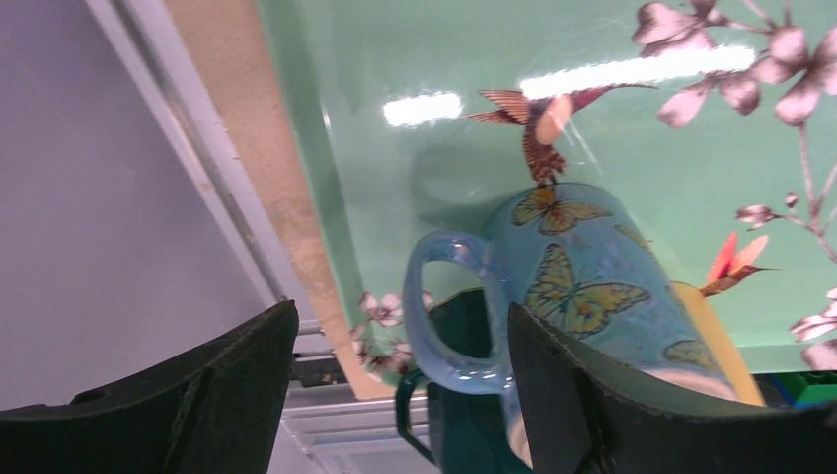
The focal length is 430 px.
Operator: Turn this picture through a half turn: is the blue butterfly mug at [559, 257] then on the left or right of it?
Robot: left
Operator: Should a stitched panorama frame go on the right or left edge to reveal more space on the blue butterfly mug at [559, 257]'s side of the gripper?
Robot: right
